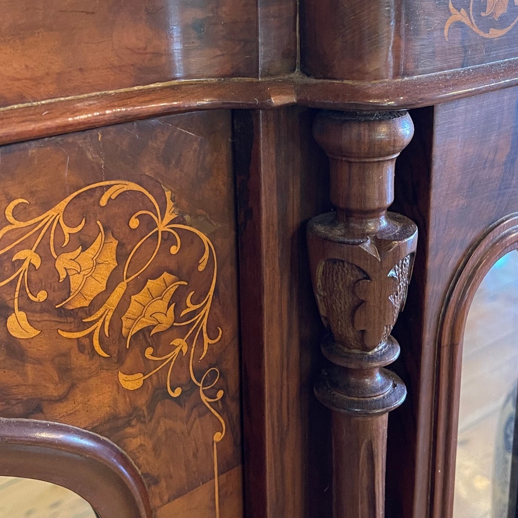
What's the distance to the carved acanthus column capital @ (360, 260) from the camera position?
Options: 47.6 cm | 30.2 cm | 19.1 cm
47.6 cm

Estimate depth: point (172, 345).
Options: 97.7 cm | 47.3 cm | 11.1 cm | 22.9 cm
47.3 cm

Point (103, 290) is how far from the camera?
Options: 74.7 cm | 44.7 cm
44.7 cm

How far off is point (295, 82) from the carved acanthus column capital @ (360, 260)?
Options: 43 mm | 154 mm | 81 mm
81 mm

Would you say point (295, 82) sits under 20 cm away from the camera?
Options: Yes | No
No

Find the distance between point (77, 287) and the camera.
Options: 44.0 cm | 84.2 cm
44.0 cm

